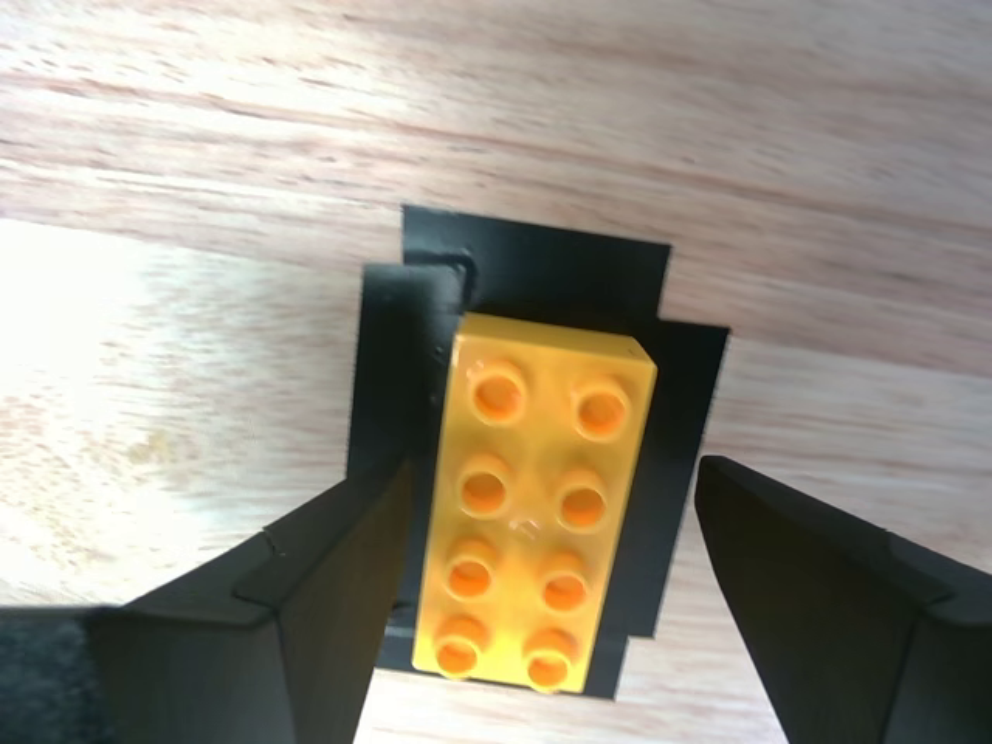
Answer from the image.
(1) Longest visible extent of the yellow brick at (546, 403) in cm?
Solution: Somewhere around 6.5 cm.
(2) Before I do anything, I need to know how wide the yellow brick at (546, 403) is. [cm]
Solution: roughly 3.2 cm
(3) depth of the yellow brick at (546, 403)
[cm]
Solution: Somewhere near 9.7 cm.
